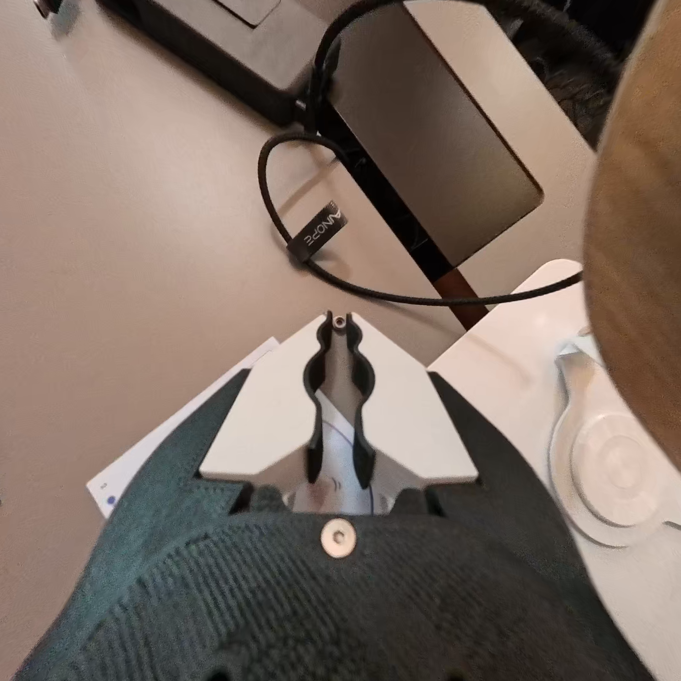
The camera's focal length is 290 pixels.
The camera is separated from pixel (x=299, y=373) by 3.7 inches.
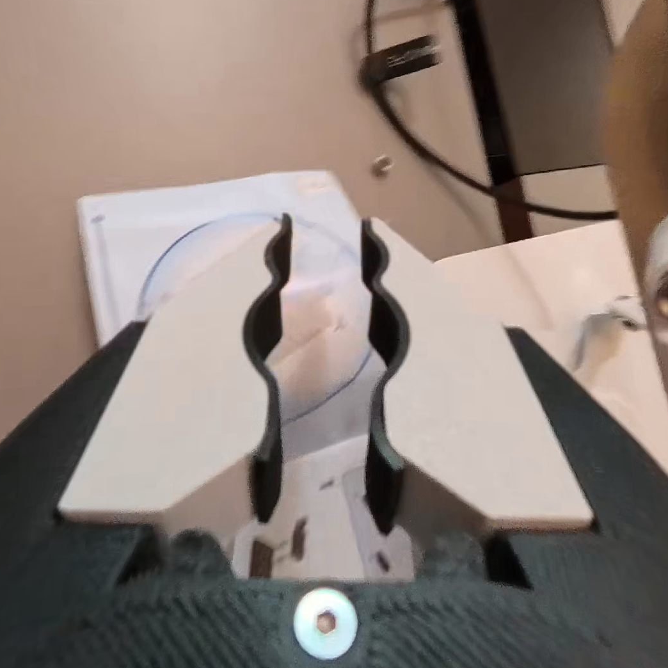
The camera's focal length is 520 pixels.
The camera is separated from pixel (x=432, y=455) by 2.9 inches.
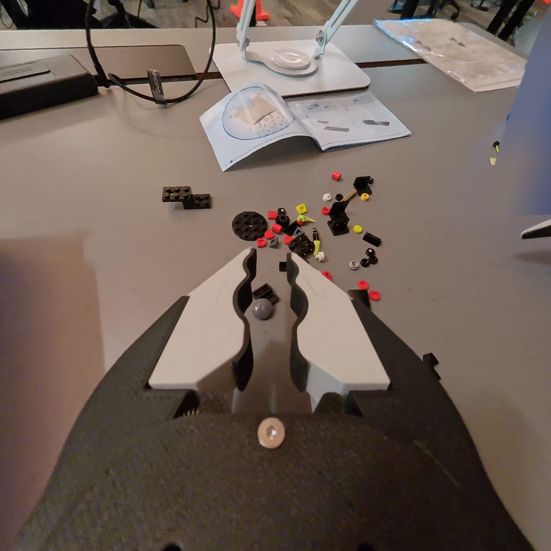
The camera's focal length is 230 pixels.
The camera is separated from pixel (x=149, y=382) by 2.5 inches.
